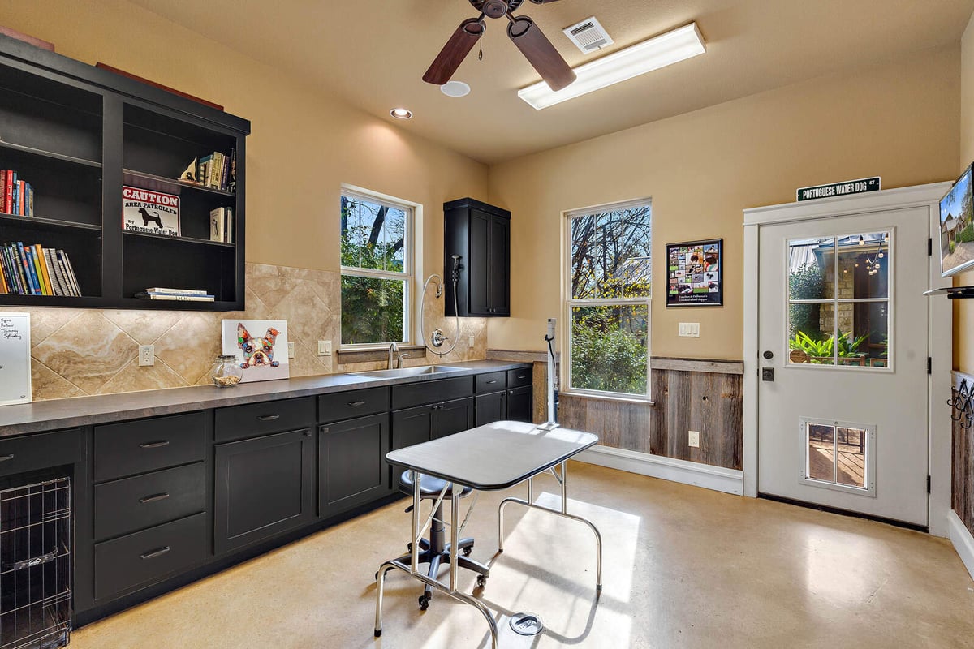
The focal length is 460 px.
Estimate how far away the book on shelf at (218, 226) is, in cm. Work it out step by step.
Edges: (219, 207), (218, 242)
Actual span ≈ 20.8 cm
Apparent span = √((219 - 218)² + (242 - 207)²) = 35 px
Distance from the camera = focal length · actual span / apparent span = 460 · 20.8 / 35 = 273.4 cm
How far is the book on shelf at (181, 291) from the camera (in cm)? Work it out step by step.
Edges: (143, 291), (208, 293)
Actual span ≈ 34.9 cm
Apparent span = √((208 - 143)² + (293 - 291)²) = 65 px
Distance from the camera = focal length · actual span / apparent span = 460 · 34.9 / 65 = 247.0 cm
